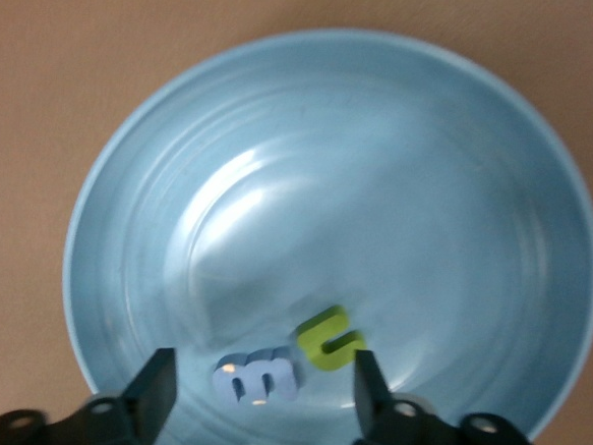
does pixel (191, 115) exceed 20 centimetres in distance from the camera
Return a boolean.
False
Check the photo: how much farther is pixel (13, 339) than pixel (90, 363)? [cm] A rough figure will do.
3 centimetres.
distance from camera to pixel (584, 209)? [cm] A rough figure will do.
13 centimetres.
